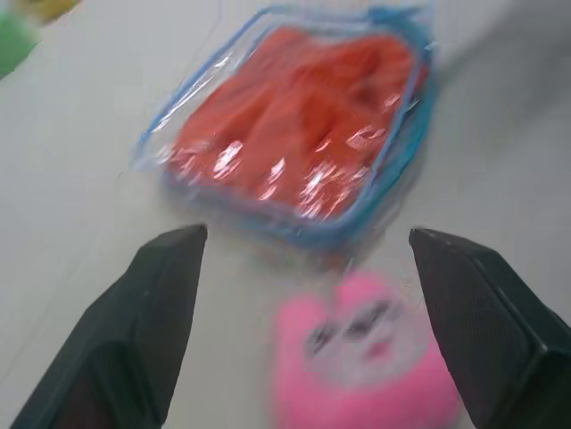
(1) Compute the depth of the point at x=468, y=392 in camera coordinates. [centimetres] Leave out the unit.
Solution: 7.2
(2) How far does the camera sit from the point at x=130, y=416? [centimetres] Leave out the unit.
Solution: 6.2
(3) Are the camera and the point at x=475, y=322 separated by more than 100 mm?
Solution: No
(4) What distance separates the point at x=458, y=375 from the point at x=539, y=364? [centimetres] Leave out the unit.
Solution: 2.2
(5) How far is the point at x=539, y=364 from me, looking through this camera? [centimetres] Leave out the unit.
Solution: 5.7
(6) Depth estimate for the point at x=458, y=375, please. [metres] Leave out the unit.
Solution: 0.075
